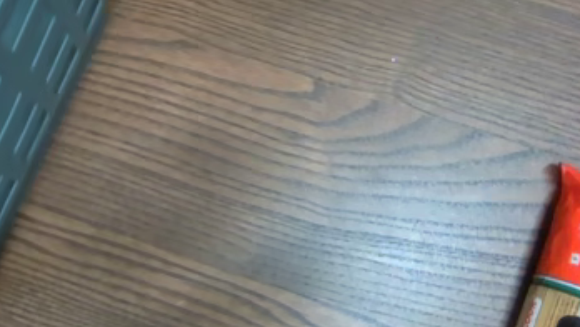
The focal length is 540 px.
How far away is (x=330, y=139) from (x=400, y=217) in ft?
0.196

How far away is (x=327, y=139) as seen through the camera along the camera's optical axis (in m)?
0.318

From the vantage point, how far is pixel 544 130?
32.6 cm

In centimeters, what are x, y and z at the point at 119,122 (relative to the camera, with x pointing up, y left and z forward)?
(2.4, 10.1, 31.3)

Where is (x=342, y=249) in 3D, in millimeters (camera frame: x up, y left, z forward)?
(-48, -29, 308)

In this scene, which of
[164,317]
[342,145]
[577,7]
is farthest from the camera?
[577,7]

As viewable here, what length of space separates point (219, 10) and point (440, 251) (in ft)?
0.631

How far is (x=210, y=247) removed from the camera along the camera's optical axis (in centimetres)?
30.4

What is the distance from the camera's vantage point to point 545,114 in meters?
0.328

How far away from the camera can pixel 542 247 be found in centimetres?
31.4

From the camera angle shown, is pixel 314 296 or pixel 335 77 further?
pixel 335 77

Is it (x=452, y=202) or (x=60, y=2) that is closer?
(x=60, y=2)

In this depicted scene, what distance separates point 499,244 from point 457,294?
3.7 centimetres

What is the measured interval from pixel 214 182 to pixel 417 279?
0.126m

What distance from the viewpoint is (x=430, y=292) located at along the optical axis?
1.006 ft

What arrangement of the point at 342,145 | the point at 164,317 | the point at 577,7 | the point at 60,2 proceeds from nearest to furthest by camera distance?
the point at 60,2 → the point at 164,317 → the point at 342,145 → the point at 577,7

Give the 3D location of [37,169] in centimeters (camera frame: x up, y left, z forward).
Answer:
(-0.3, 14.4, 29.9)

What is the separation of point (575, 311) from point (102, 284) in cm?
24.8

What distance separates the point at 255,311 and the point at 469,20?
0.215m

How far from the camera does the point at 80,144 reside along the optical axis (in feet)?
1.017

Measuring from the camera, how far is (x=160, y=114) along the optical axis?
31.6 cm

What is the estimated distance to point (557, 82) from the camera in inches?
13.05

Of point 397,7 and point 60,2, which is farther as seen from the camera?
point 397,7
